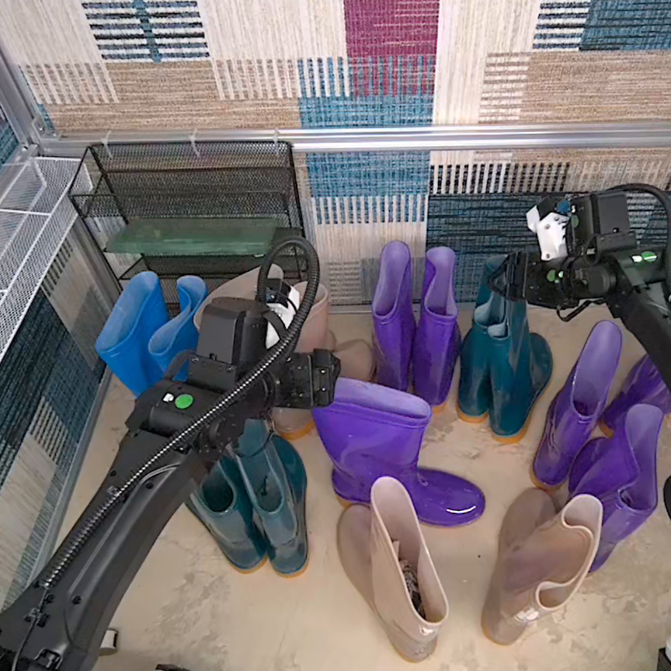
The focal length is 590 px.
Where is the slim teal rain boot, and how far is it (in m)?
(227, 511), 0.664 m
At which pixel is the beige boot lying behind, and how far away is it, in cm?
(562, 542), 65.4 cm
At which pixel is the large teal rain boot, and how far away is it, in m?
(280, 507), 0.664 m
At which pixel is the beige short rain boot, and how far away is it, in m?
(383, 537), 0.639 m
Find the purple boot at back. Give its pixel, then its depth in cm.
(438, 339), 88.2 cm
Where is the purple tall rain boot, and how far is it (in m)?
(394, 318), 0.864 m
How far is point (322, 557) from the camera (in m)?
0.903
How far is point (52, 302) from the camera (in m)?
1.017
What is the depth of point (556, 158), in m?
1.025
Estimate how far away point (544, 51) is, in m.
0.872
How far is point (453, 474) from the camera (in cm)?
98.7
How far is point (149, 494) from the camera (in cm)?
46.7
